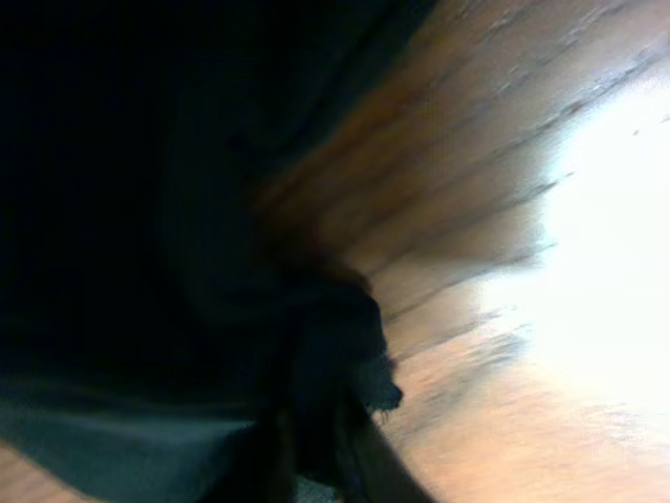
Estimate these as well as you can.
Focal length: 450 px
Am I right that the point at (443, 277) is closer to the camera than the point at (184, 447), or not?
yes
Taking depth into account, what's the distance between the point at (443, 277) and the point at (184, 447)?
0.09 m
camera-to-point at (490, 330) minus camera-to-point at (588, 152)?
0.02 m
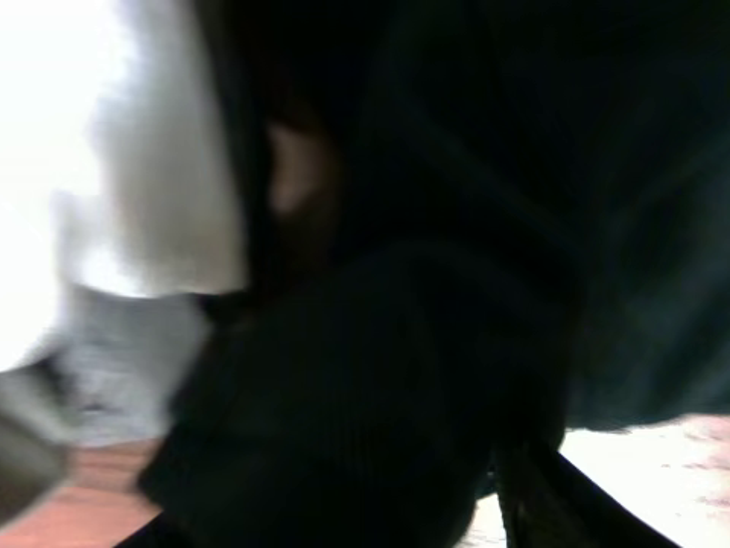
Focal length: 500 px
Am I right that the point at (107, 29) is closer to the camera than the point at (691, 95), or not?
yes
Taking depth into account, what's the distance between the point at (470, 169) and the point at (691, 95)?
0.04 m
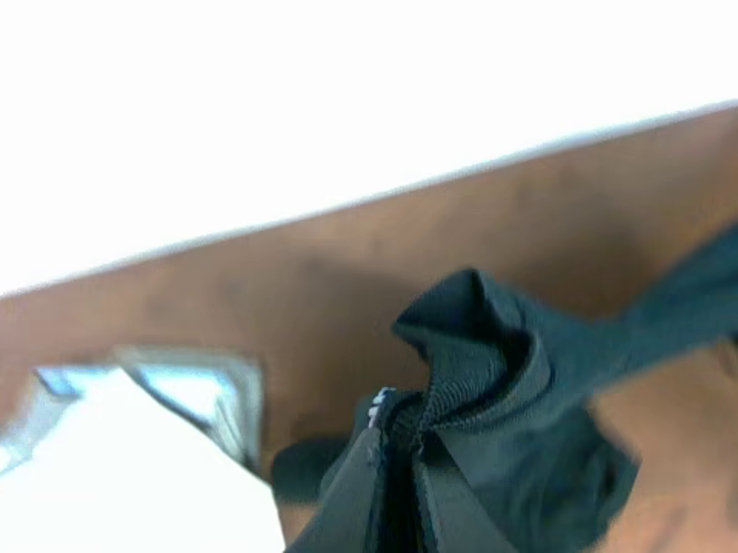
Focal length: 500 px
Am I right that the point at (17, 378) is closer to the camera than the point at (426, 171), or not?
yes
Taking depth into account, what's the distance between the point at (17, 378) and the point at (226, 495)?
0.34 m
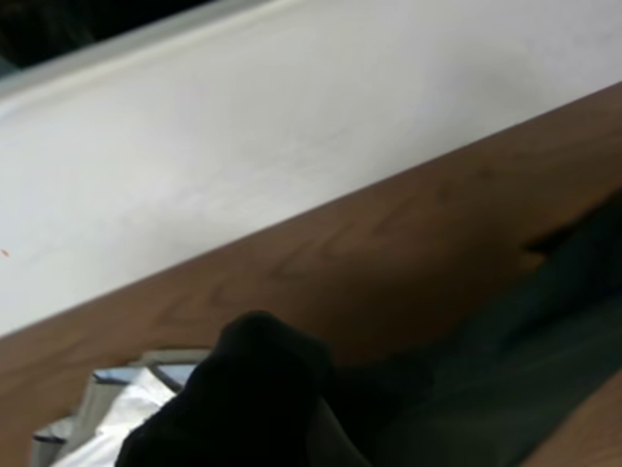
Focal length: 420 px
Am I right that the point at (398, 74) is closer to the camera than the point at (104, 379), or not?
no
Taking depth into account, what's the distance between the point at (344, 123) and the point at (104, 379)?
0.51 m
